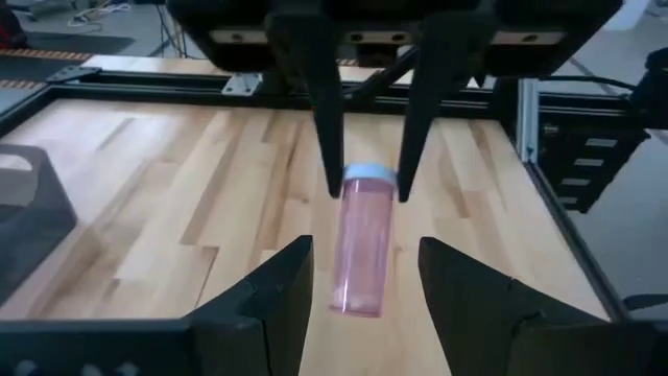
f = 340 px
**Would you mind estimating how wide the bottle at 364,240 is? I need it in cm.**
2.2cm

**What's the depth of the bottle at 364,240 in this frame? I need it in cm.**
14.0cm

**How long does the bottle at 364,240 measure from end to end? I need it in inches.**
2.4in

